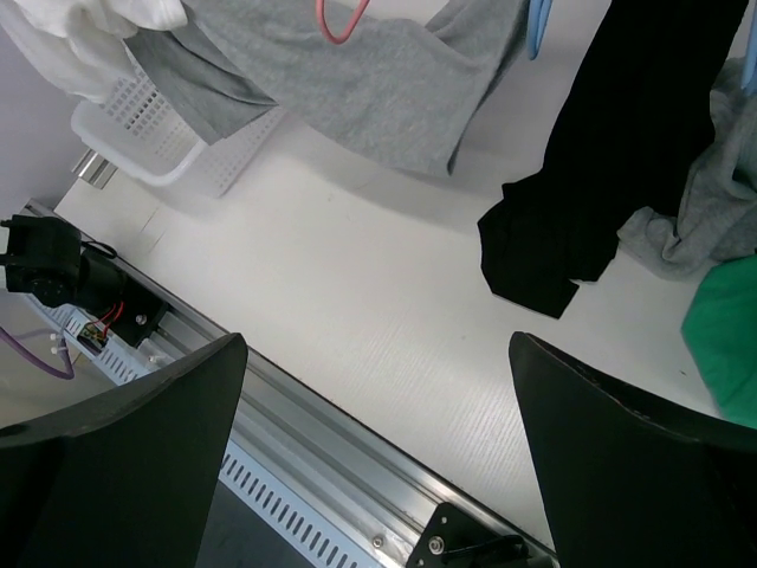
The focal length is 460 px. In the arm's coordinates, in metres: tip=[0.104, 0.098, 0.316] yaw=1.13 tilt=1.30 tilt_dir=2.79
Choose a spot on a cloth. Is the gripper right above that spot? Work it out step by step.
Cloth: pixel (716, 225)
Spot straight below the gripper: (483, 435)
Gap right in the picture ≈ 0.206 m
Gap up in the picture ≈ 0.149 m
Picture right, in the arm's axes = (cos(yaw), sin(yaw)) = (cos(1.13), sin(1.13)) = (0.427, 0.904)
Picture up, in the arm's axes = (-sin(yaw), cos(yaw)) = (-0.904, 0.427)
Move = gap right × picture right + gap up × picture up = 0.206 × (0.427, 0.904) + 0.149 × (-0.904, 0.427) = (-0.047, 0.250) m
New position = tip + move = (0.104, 0.098) + (-0.047, 0.250) = (0.057, 0.348) m
Length of the move = √((-0.047)² + 0.250²) = 0.254 m
Lined up (within 0.02 m)? 0.254 ≥ 0.02, so no
